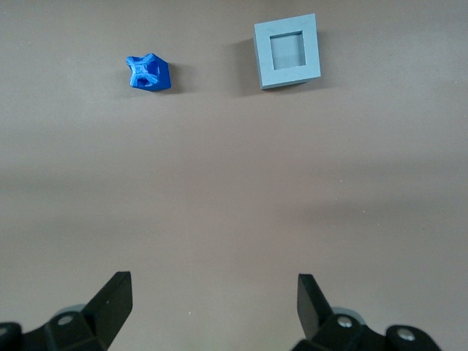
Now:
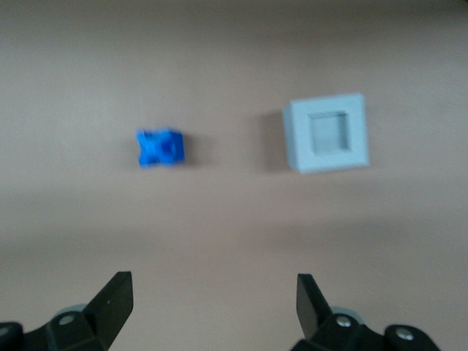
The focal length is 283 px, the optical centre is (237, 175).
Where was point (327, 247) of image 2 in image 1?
[295, 159]
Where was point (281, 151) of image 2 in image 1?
[253, 75]
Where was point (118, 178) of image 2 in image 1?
[115, 105]
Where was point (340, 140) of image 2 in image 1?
[298, 57]
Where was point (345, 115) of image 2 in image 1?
[301, 33]
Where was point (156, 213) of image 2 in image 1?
[149, 134]
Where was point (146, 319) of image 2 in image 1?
[147, 223]
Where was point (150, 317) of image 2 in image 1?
[150, 221]
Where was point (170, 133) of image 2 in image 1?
[155, 56]
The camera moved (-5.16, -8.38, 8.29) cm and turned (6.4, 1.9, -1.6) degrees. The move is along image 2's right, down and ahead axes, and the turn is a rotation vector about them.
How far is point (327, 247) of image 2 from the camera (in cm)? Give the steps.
Match in image 1: (295, 159)
Lens distortion: small
With the camera's turn undone = (295, 159) rotated by (-6.4, -1.9, 1.6) degrees = (285, 192)
Shift in y = 192 - 247 = -55 px
Pixels from centre = 192 - 175 = 17 px
Depth = (focal length * move down - pixels from centre * move ahead) / shift = (283 * (-8.38) - 17 * 8.29) / (-55) = (-2371.54 - 140.93) / (-55) = -2512.47 / (-55) = 45.7 cm
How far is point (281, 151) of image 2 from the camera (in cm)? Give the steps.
Match in image 1: (253, 75)
Lens distortion: small
With the camera's turn undone = (253, 75) rotated by (-6.4, -1.9, 1.6) degrees = (245, 110)
Shift in y = 110 - 151 = -41 px
Pixels from centre = 110 - 175 = -65 px
Depth = (focal length * move down - pixels from centre * move ahead) / shift = (283 * (-8.38) - (-65) * 8.29) / (-41) = (-2371.54 - (-538.85)) / (-41) = -1832.69 / (-41) = 44.7 cm
